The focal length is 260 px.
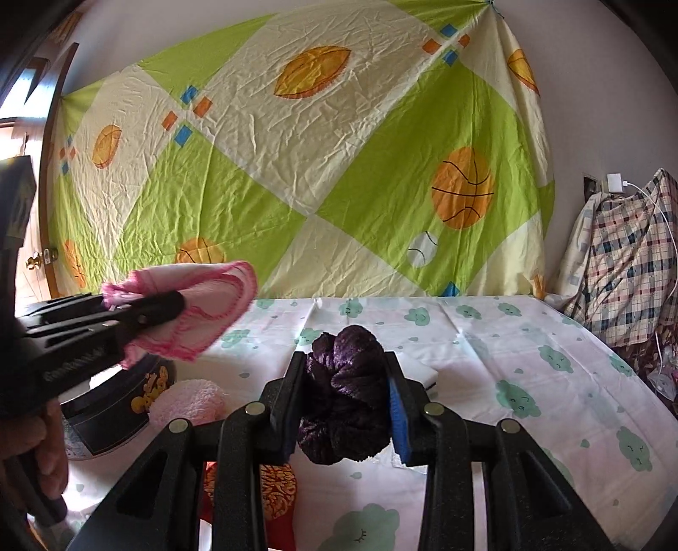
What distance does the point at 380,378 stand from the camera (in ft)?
0.32

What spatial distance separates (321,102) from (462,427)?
19.60 inches

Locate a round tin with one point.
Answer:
(114, 406)

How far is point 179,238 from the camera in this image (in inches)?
18.39

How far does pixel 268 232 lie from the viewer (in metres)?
0.47

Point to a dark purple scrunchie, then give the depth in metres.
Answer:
(343, 403), 0.095 metres

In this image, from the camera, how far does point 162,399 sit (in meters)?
0.19

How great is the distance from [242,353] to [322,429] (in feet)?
0.92

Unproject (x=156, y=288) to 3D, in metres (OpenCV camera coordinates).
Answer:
(-0.116, -0.002, 0.133)

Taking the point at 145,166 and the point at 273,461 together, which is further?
the point at 145,166

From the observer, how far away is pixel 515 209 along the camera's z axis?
0.41 metres

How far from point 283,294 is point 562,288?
2.089 ft

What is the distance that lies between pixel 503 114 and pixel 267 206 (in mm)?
511

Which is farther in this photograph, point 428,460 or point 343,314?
point 343,314

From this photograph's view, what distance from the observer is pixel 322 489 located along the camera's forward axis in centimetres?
14.8

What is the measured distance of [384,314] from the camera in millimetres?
443

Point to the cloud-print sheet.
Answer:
(530, 373)

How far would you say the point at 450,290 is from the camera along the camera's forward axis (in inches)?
19.82

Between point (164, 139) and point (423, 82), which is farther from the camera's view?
point (164, 139)

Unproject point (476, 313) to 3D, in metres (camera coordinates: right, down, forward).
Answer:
(0.236, 0.038, 0.415)
